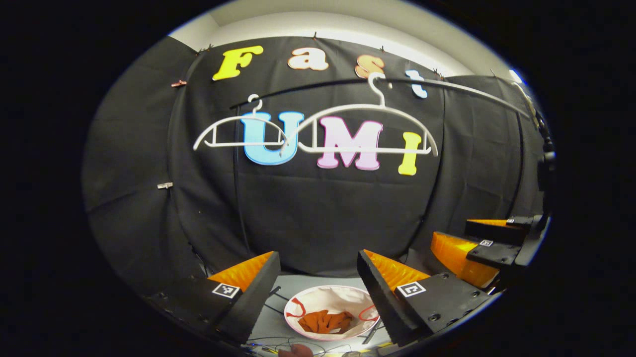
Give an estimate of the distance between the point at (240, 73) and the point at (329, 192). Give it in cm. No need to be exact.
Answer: about 95 centimeters
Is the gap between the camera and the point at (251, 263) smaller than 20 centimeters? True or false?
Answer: true
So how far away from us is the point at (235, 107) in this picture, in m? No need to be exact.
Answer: about 0.49 meters
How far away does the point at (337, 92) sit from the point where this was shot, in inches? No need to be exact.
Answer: about 29 inches
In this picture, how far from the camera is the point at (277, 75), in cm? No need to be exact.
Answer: about 68 centimeters
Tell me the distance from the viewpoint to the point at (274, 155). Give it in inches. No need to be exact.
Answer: about 30 inches
